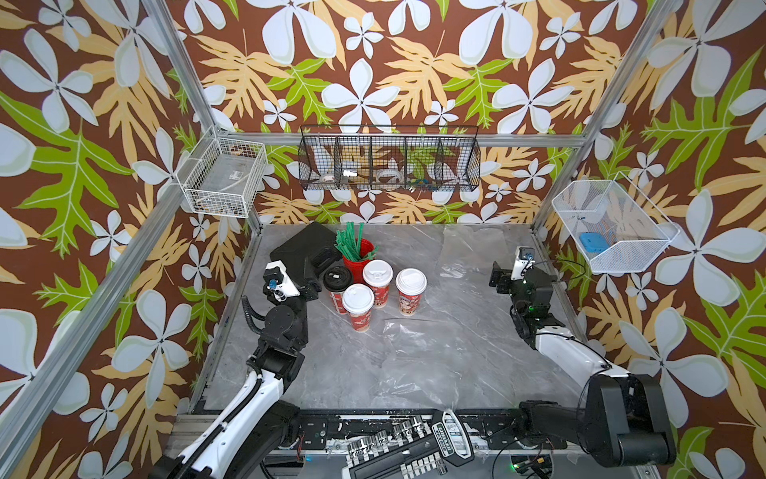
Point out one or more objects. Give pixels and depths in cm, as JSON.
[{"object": "black wire basket", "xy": [411, 157], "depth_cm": 97.7}, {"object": "socket wrench set tray", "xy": [413, 449], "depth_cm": 72.7}, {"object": "red straw holder cup", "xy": [366, 246], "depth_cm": 98.8}, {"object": "green wrapped straws bundle", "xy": [350, 246], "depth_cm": 97.0}, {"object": "black lid red cup", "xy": [336, 278], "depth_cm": 84.9}]
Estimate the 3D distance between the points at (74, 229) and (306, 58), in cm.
64.9
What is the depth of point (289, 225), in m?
1.269
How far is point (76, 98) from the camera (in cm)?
52.1
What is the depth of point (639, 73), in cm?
77.6
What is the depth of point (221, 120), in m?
0.915
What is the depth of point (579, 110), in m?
0.900
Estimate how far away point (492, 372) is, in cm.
86.3
